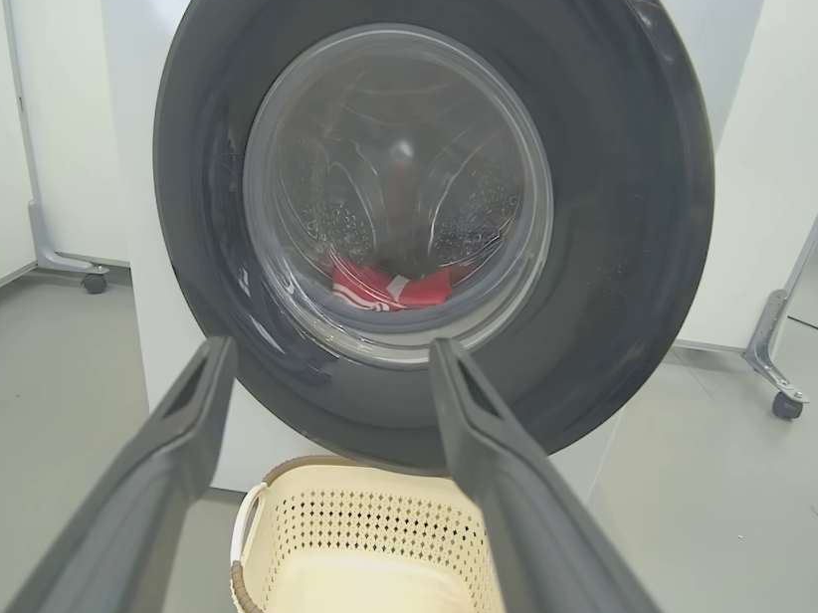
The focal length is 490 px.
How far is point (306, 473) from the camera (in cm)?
57.9
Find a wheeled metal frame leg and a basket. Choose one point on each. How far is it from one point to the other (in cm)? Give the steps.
Wheeled metal frame leg: at (789, 401), depth ≈ 96.8 cm
Basket: at (360, 555), depth ≈ 62.0 cm
Offset across the image ≈ 90.8 cm
Depth offset = 96.8 − 62.0 = 34.8 cm
Total distance = √(offset across the image² + depth offset²) = √(90.8² + 34.8²) = 97.2 cm
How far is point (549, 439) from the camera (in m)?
0.38
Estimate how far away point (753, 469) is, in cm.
83.8
